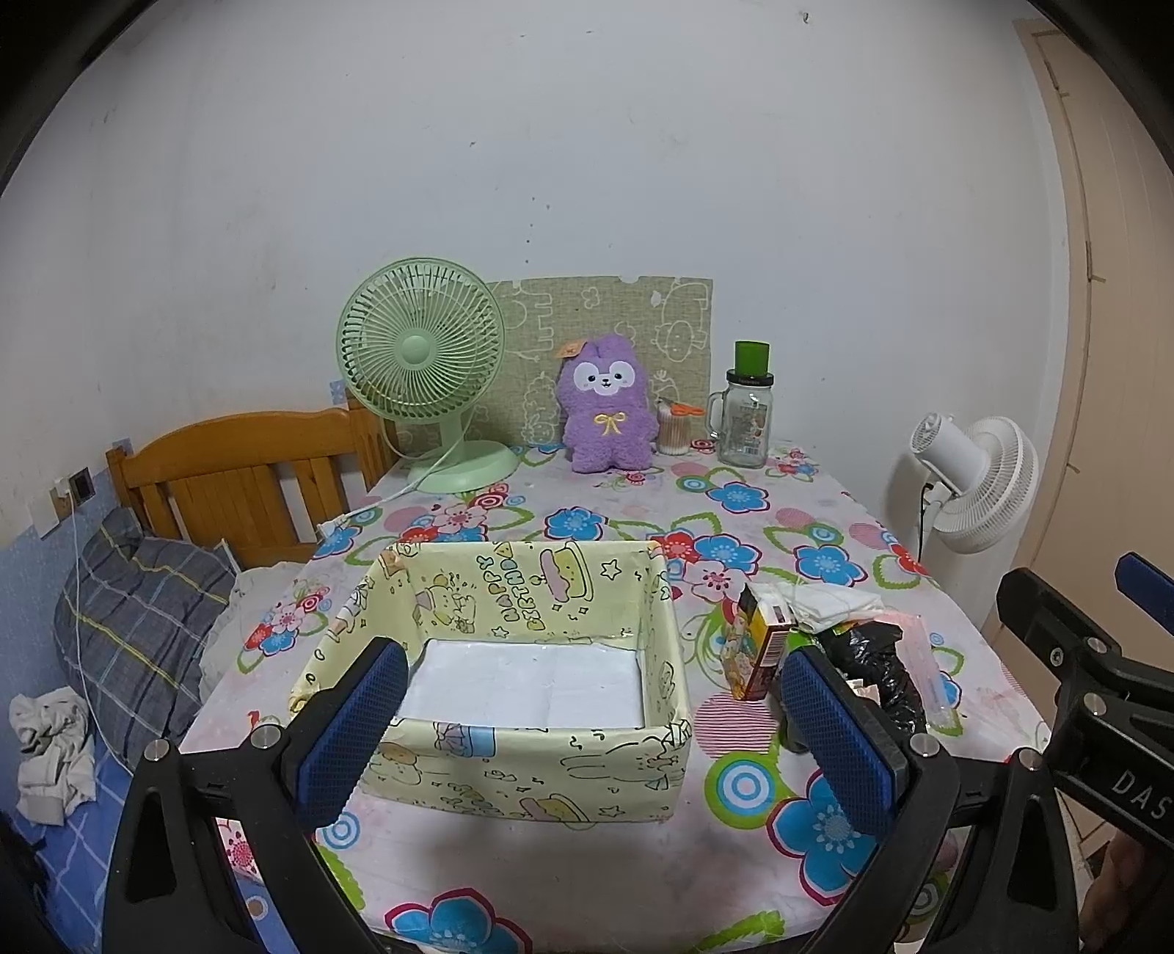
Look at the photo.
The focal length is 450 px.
Which of the small carton at [759, 646] and the cotton-swab holder at [671, 429] is the camera farther from?
I'd go with the cotton-swab holder.

Which of the wooden headboard at [235, 477] and the purple plush toy at [605, 403] is the camera farther from?
I'd go with the wooden headboard.

Which of the yellow cartoon-print box at [513, 763] and the green lid at [752, 359] is the camera farther from?
I'd go with the green lid.

Which of the white folded cloth at [829, 605] and the rolled black plastic bag at [880, 668] is the camera farther from?
I'd go with the white folded cloth.

